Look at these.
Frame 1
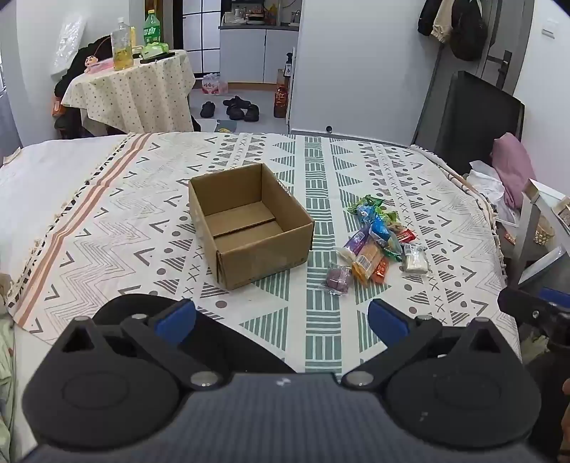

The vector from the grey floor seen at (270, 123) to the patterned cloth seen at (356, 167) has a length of 142 cm.
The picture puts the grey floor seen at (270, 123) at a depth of 192 cm.
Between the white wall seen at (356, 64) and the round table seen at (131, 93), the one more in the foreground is the round table.
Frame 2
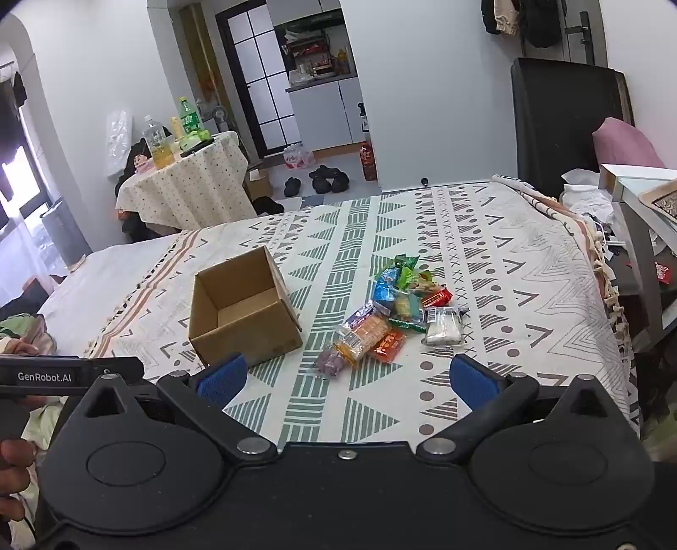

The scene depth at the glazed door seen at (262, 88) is 292 cm.
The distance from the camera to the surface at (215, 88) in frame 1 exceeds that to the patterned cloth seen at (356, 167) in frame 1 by 161 cm.
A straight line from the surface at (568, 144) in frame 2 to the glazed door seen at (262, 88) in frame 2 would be 324 cm long.
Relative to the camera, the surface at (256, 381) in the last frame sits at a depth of 45 cm.
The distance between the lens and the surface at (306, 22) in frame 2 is 218 cm.
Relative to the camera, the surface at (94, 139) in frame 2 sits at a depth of 134 cm.
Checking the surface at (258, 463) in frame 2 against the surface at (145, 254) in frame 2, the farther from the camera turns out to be the surface at (145, 254) in frame 2.
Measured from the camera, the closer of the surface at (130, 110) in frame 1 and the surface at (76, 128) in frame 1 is the surface at (130, 110) in frame 1.
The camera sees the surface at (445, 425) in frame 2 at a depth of 33 cm.
